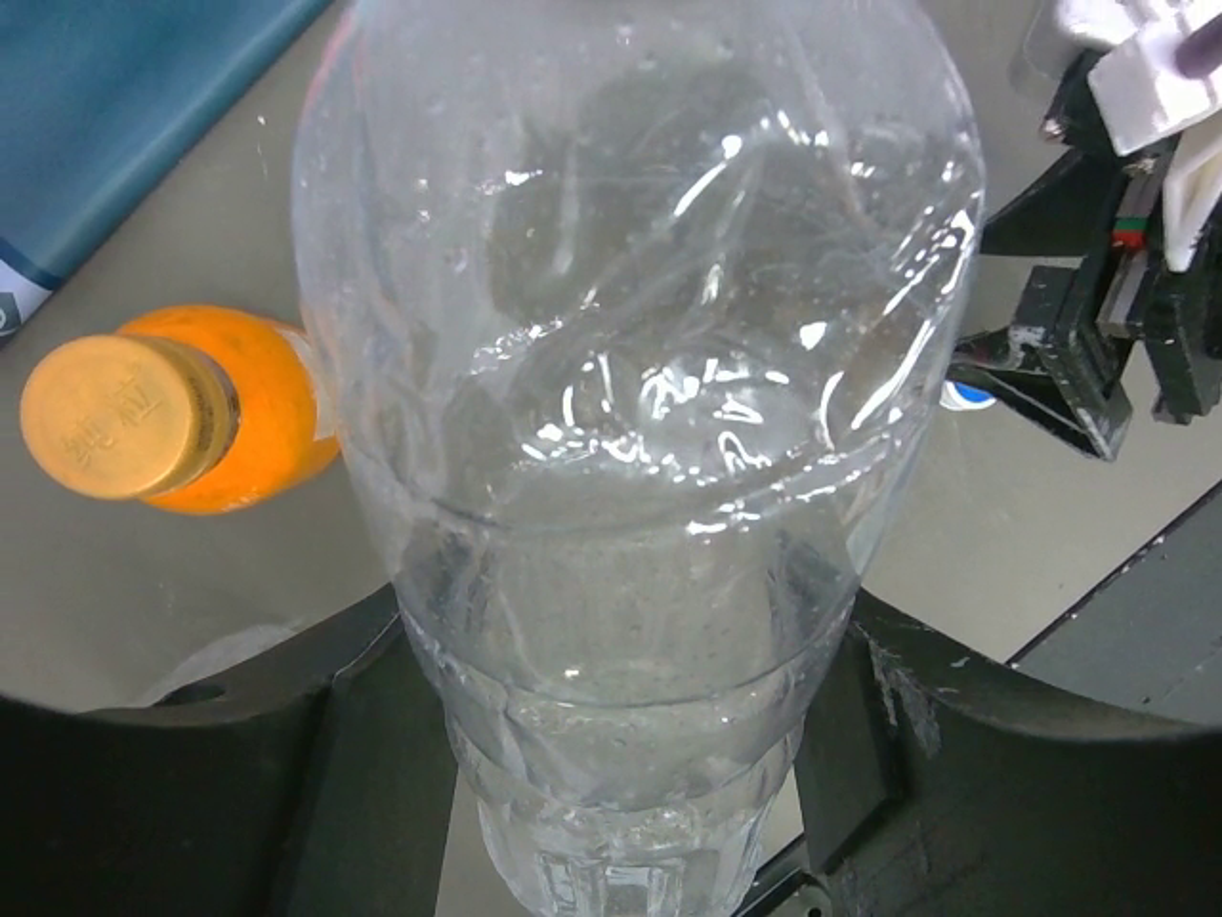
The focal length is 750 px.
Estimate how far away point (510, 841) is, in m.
0.124
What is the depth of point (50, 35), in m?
0.261
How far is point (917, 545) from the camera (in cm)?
33.5
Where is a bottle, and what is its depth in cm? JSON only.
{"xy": [193, 409], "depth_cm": 17.7}
